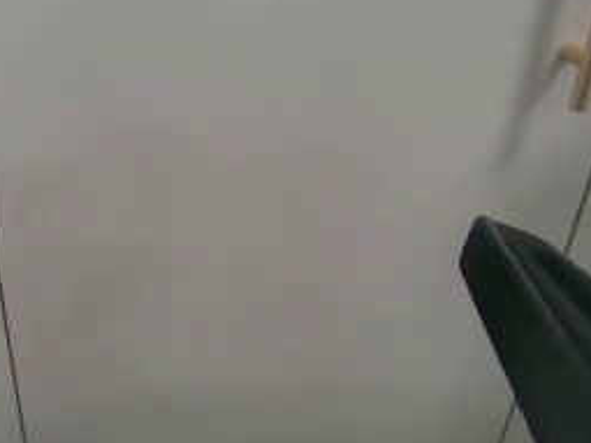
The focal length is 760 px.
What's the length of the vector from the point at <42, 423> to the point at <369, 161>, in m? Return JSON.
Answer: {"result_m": 0.314}
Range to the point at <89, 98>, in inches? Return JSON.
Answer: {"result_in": 17.2}
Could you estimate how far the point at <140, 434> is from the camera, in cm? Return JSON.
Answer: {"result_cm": 58.8}
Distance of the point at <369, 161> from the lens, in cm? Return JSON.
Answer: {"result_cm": 50.8}
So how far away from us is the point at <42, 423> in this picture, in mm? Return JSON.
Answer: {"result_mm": 559}
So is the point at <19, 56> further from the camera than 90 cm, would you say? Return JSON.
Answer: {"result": false}
